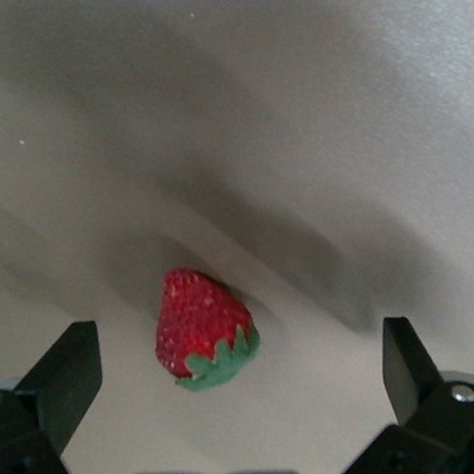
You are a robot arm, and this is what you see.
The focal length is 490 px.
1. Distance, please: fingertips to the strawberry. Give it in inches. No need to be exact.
The fingertips are 1 inch from the strawberry.
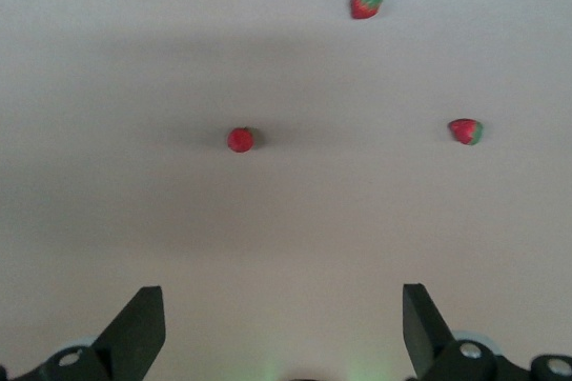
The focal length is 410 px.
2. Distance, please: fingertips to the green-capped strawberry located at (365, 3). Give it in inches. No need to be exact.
The fingertips are 14 inches from the green-capped strawberry located at (365, 3).
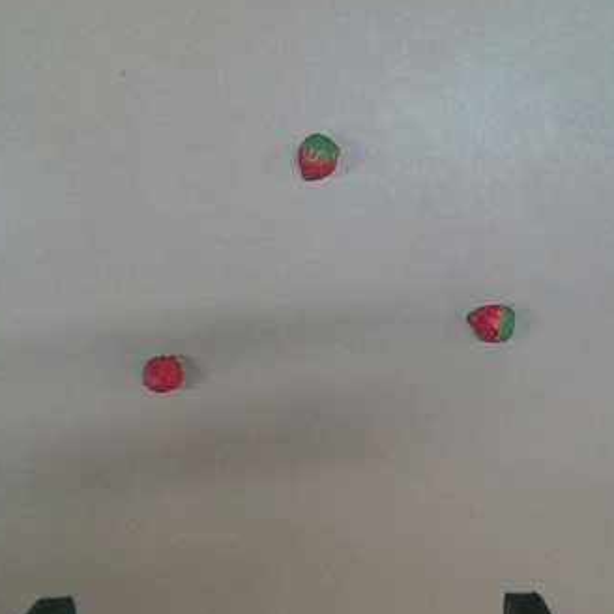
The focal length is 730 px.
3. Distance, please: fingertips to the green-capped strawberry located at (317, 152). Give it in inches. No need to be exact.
The fingertips are 18 inches from the green-capped strawberry located at (317, 152).
